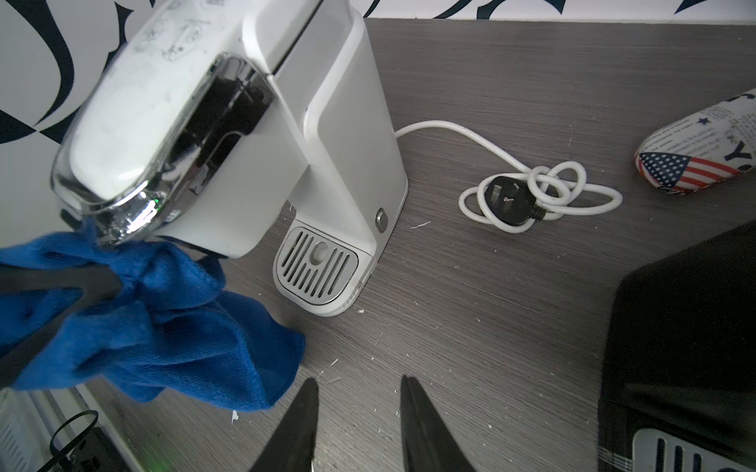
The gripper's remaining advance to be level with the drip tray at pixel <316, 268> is 0.195 m.
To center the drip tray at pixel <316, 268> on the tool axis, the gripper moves 0.057 m left and 0.077 m down.
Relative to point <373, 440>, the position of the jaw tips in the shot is higher.
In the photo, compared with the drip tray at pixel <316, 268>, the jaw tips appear lower.
